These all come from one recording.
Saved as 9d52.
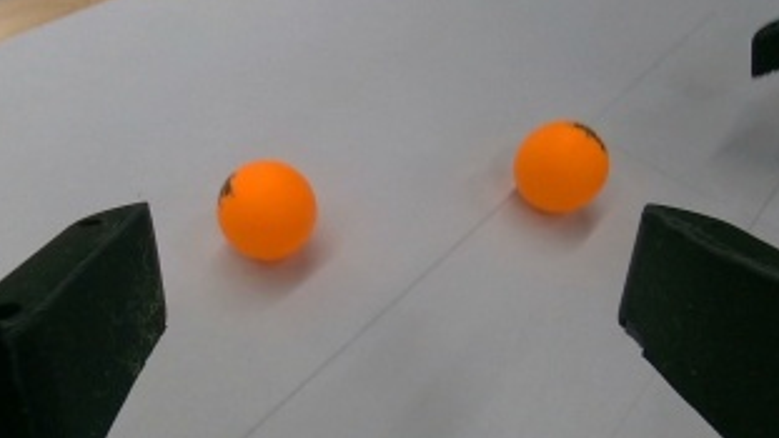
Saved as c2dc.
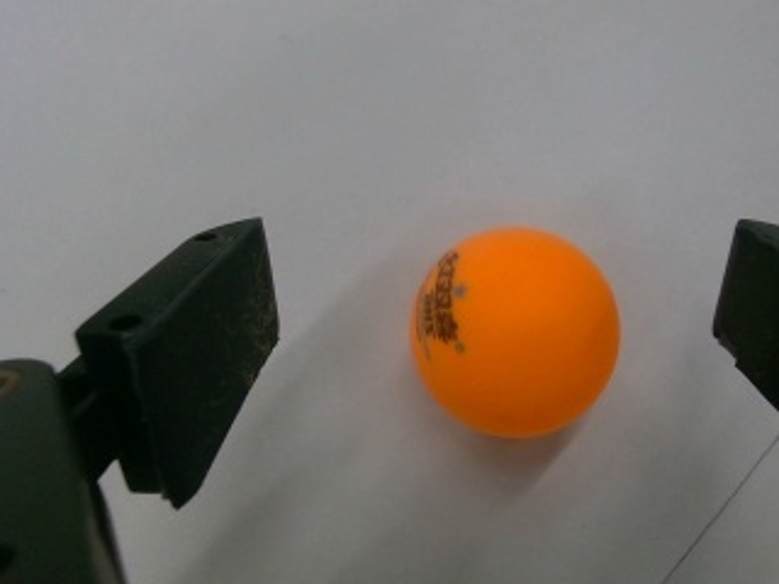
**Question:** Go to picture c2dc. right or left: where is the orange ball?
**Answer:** right

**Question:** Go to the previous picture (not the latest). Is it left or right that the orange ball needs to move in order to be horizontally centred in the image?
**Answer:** right

